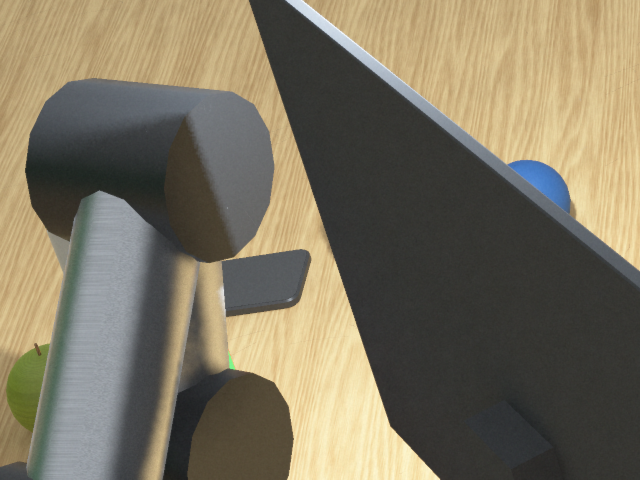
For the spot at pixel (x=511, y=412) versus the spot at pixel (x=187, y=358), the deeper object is the spot at pixel (x=187, y=358).
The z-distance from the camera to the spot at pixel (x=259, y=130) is 1.65m.
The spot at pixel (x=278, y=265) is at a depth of 2.10m.
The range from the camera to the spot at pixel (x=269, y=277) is 2.09m.
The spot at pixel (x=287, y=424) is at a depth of 1.71m.
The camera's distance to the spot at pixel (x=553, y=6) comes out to 2.36m.
